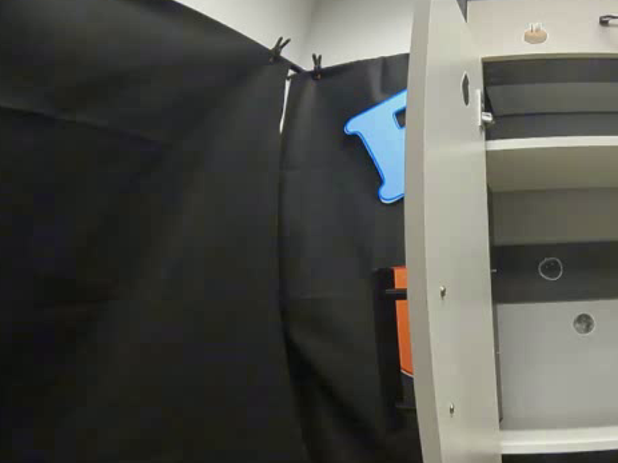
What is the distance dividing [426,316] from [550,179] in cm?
50.0

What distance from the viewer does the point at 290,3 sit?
1746 millimetres

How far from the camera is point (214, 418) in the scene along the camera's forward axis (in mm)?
872

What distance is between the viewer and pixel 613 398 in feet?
1.84

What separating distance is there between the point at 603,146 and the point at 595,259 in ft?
0.97

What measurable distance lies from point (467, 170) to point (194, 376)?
0.75 m

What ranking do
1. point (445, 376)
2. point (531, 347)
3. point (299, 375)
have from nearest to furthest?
point (445, 376)
point (531, 347)
point (299, 375)

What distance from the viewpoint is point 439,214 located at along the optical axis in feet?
0.99

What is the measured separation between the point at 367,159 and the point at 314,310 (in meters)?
0.46

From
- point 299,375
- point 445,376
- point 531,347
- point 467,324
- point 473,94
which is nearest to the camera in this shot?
point 445,376

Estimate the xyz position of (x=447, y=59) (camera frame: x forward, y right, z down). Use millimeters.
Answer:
(349, 106, -180)

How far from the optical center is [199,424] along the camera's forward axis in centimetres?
84.4

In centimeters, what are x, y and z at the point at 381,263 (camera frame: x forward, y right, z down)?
(105.4, 18.1, 9.1)

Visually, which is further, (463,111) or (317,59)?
(317,59)

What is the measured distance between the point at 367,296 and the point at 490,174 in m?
0.53

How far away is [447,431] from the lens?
0.25m

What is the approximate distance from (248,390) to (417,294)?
2.677 ft

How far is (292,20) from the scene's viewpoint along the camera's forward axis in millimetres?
1770

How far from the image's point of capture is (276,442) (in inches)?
37.54

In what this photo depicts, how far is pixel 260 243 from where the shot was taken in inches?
42.85

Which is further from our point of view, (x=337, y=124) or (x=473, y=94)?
(x=337, y=124)

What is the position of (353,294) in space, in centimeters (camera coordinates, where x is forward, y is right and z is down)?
(105.7, 10.9, 17.6)

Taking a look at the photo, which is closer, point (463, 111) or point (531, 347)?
point (463, 111)
